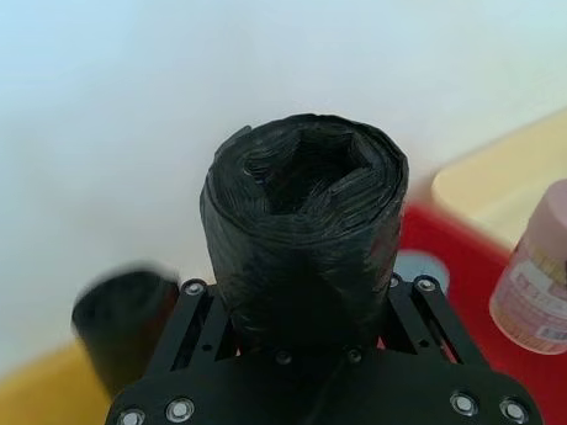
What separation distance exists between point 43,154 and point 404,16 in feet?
0.896

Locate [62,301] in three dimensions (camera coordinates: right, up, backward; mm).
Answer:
(-135, -54, -297)

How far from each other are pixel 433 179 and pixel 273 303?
1.278ft

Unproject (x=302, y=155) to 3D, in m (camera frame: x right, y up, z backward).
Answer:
(0.005, 0.015, -0.130)

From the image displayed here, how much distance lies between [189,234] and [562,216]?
223 mm

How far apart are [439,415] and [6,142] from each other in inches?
9.07

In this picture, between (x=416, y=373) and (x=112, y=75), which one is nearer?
(x=416, y=373)

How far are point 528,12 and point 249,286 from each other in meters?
0.455

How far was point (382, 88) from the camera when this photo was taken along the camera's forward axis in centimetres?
38.3

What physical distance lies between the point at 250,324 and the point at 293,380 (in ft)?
0.062

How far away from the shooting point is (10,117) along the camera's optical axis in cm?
23.5

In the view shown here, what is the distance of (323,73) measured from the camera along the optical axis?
340 millimetres

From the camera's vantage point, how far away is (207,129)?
30.4 centimetres

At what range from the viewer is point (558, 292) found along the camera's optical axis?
214 mm

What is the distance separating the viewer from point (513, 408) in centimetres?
10.5

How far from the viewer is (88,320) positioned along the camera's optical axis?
217 millimetres

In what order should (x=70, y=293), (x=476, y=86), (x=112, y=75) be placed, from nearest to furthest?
(x=112, y=75) < (x=70, y=293) < (x=476, y=86)

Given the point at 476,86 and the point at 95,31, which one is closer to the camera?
the point at 95,31

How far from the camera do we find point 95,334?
0.694ft

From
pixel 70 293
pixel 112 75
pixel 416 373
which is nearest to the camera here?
pixel 416 373

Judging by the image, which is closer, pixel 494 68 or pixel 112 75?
pixel 112 75

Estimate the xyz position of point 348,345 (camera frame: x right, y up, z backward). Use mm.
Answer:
(17, -34, -124)

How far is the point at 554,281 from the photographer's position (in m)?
0.214
